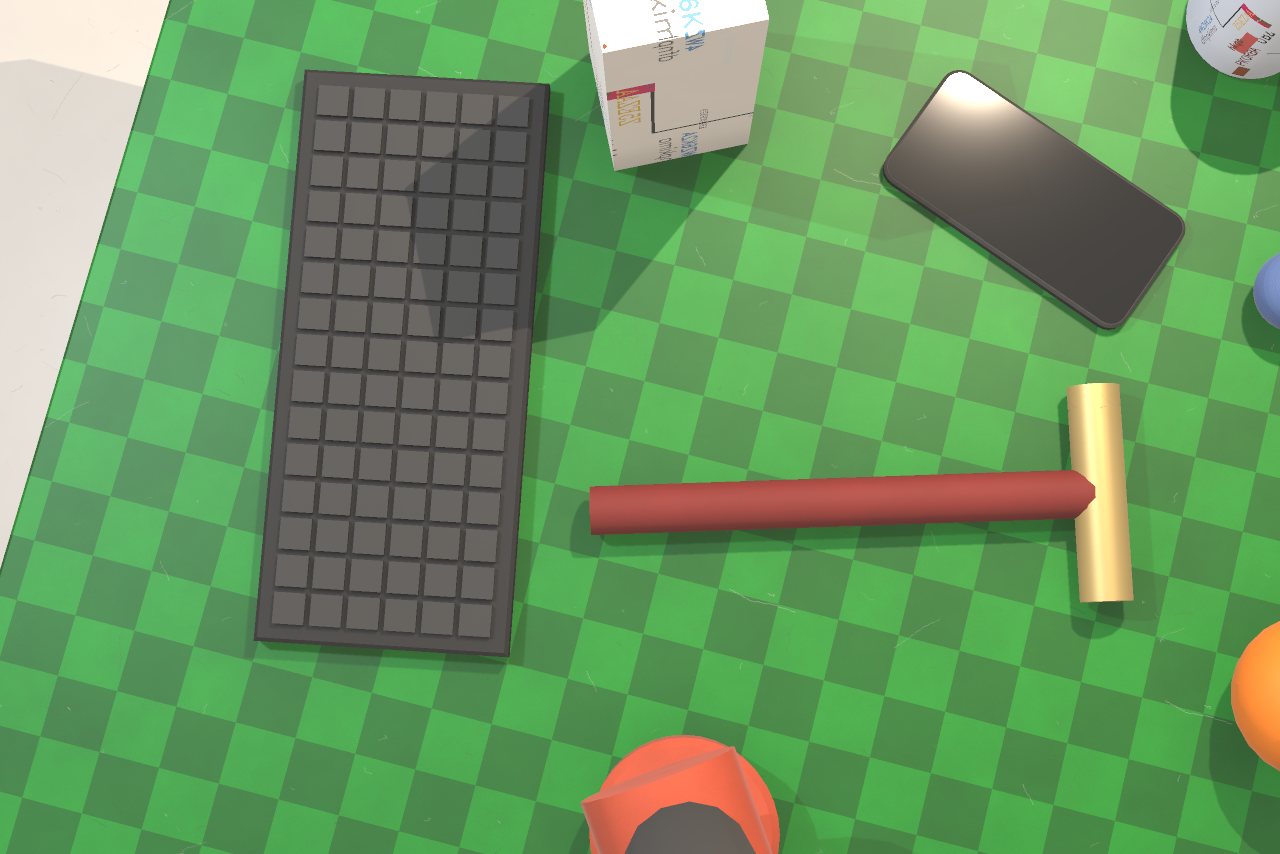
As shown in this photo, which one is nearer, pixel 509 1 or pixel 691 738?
pixel 691 738

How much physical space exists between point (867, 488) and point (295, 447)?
29.3 centimetres

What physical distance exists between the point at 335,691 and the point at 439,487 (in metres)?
0.118

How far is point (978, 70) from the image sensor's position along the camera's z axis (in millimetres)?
948

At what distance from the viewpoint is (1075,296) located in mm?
925

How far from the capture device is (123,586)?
3.022 ft

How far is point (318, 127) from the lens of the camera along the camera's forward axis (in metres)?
0.932

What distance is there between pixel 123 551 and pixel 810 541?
14.04 inches

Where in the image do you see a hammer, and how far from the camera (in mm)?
[920, 499], 896 mm

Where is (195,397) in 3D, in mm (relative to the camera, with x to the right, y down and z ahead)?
(-233, -15, 933)

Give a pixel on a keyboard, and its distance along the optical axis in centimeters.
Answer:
(404, 364), 91.9 centimeters

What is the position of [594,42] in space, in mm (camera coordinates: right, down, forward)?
(-21, -180, 832)

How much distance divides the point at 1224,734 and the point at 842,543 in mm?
216

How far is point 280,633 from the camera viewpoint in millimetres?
903

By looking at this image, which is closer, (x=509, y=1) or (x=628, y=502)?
(x=628, y=502)

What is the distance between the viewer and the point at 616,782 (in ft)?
2.859

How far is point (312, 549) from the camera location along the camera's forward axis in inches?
35.75

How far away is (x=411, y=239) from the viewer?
36.49 inches
